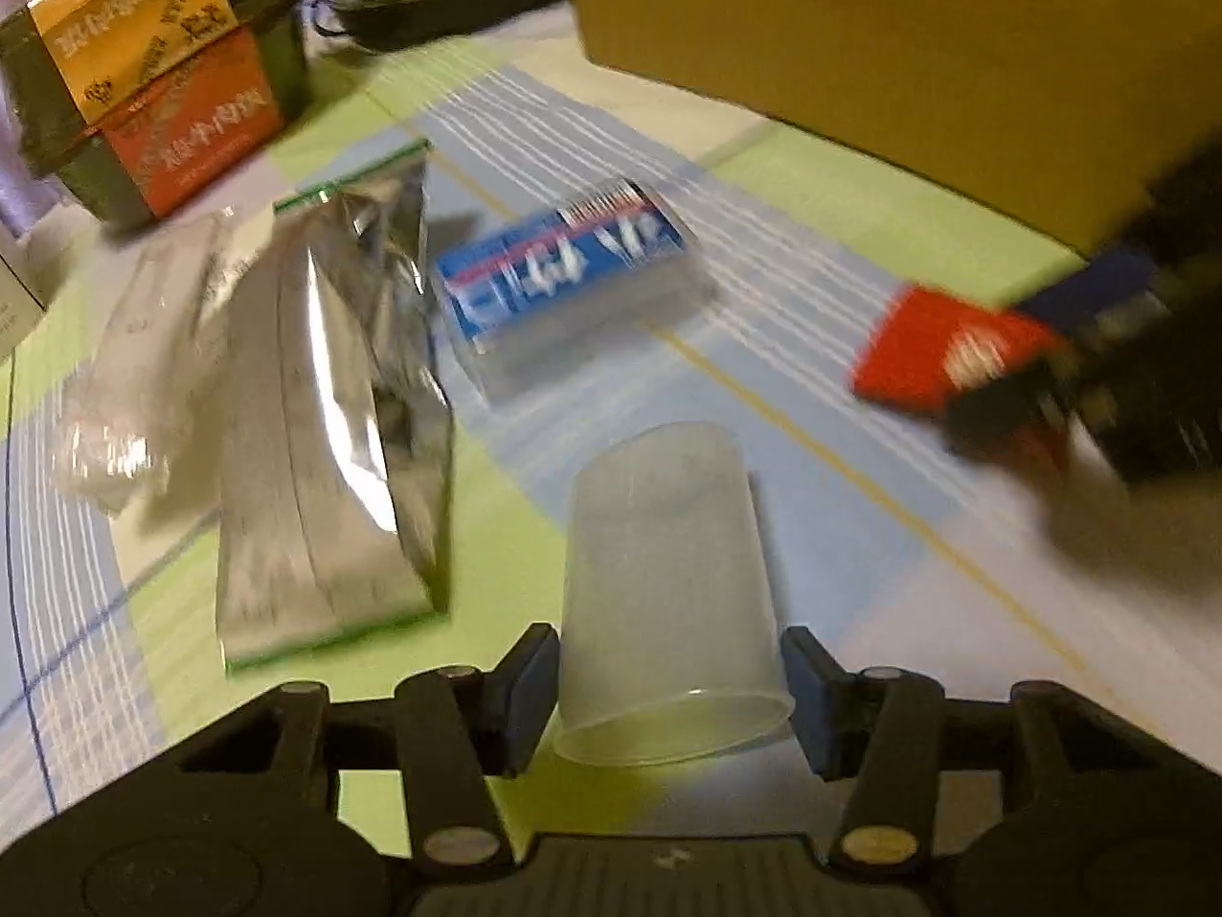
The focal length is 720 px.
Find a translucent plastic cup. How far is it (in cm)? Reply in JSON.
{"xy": [667, 595], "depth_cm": 14.4}
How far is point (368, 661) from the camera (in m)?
0.184
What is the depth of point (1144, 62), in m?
0.155
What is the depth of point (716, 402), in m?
0.216
